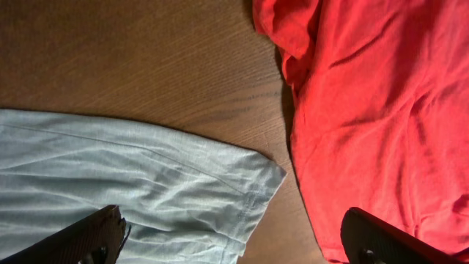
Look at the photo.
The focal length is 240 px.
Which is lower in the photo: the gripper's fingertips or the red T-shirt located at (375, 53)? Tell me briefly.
In the photo, the gripper's fingertips appear lower than the red T-shirt located at (375, 53).
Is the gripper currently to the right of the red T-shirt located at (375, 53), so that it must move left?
no
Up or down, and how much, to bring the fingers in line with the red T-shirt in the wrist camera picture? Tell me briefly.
About 4.7 cm up.
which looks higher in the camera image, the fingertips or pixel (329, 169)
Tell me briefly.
Pixel (329, 169) is higher in the camera image.
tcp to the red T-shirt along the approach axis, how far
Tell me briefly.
About 14.7 cm along the axis.
